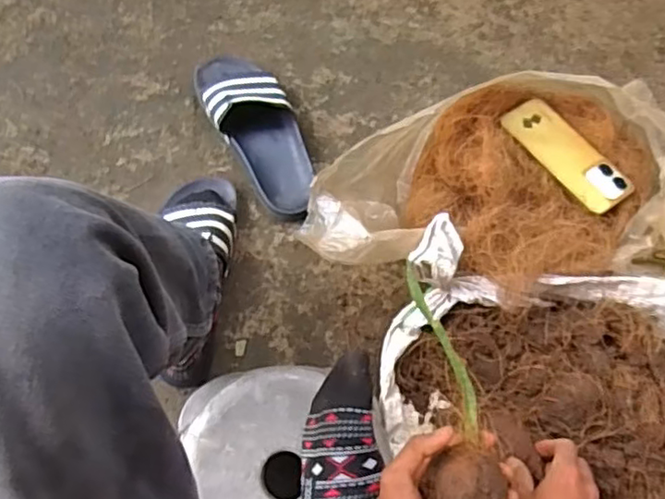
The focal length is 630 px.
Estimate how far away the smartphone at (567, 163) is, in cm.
76.5
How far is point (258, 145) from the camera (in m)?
0.796
